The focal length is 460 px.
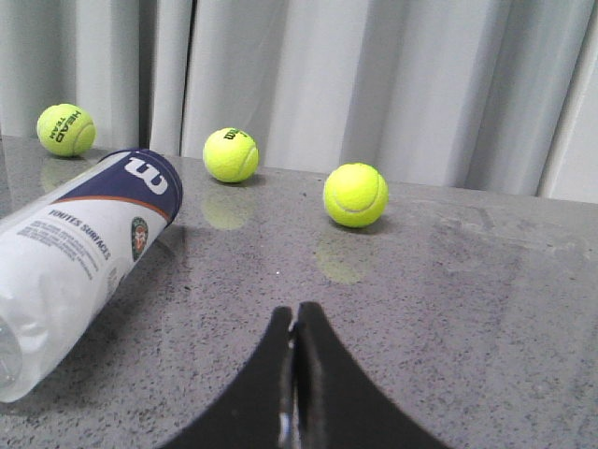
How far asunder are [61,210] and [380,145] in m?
0.50

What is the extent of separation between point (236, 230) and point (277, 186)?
0.16 m

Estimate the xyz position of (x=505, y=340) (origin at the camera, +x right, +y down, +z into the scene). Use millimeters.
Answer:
(143, 86, 317)

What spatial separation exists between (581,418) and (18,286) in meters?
0.29

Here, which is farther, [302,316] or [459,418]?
[459,418]

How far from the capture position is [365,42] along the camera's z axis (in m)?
0.60

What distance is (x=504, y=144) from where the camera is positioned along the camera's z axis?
668 millimetres

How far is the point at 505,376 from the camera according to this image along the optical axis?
28.0cm

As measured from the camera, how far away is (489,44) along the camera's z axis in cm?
60.6

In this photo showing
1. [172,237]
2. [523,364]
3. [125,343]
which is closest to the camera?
[125,343]

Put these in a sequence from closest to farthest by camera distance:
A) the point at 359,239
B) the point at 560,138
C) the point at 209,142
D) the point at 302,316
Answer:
the point at 302,316, the point at 359,239, the point at 209,142, the point at 560,138

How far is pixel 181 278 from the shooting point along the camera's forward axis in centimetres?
34.3

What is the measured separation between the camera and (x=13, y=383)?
20.6 cm

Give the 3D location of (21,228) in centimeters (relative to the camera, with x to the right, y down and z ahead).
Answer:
(-13.7, 0.7, 23.1)

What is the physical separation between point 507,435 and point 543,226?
38.0 centimetres

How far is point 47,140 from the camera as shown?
0.56m

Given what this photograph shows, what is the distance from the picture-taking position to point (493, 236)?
50.7cm

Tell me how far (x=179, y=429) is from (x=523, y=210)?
1.755 ft

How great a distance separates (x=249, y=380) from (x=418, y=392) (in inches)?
8.14

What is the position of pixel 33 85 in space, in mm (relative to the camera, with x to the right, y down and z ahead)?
(-363, -177, 641)

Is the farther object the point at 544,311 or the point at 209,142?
the point at 209,142

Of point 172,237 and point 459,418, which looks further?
point 172,237

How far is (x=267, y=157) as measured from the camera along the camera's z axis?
699 mm
